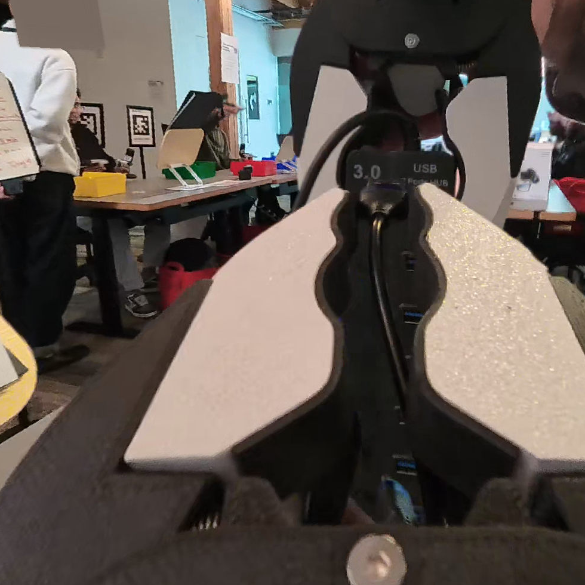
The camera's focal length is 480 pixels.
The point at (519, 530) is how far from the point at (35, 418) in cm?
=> 225.7
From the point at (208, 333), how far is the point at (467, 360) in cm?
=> 4.3
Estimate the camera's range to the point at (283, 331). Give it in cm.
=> 8.5
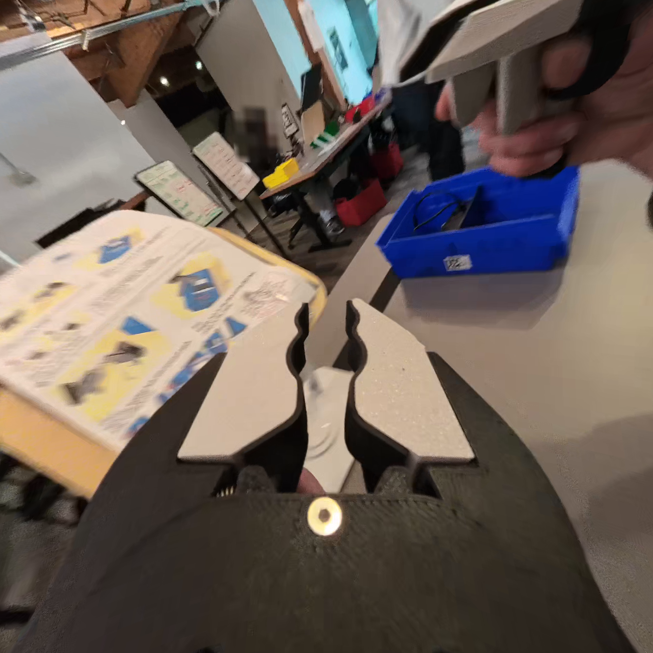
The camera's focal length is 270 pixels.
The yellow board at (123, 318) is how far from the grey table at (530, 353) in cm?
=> 50.8
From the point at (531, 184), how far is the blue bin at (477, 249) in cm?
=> 20.0
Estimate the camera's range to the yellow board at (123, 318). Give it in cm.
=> 32.5
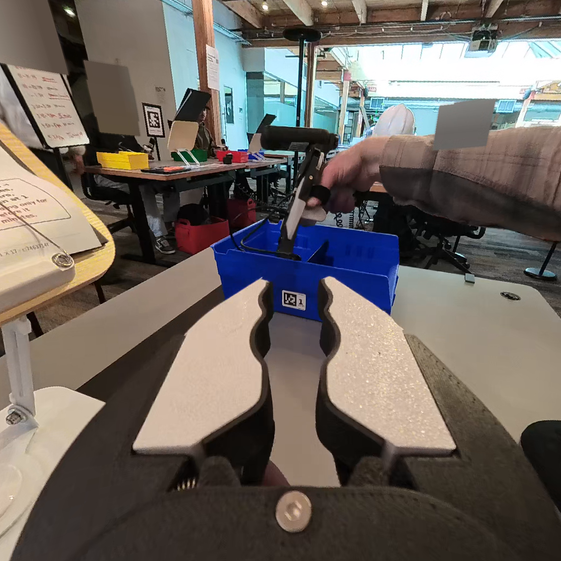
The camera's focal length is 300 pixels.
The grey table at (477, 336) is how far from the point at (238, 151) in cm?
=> 337.3
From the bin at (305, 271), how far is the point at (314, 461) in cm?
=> 25.4
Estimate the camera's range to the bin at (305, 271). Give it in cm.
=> 43.7
